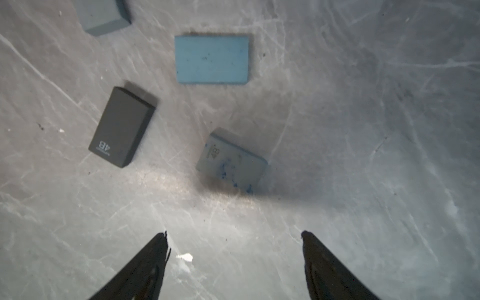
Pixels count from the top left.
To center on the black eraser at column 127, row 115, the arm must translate left.
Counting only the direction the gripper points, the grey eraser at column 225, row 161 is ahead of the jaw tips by 3.5 cm.
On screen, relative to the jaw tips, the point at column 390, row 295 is lower.
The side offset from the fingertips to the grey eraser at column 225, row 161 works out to 0.7 cm left.
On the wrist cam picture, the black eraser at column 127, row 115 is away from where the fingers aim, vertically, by 5.7 cm up.
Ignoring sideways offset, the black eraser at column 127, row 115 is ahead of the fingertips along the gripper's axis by 4.1 cm.
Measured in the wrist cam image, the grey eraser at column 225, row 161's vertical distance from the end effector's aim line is 2.8 cm up.
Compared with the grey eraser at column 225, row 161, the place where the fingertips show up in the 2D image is lower.
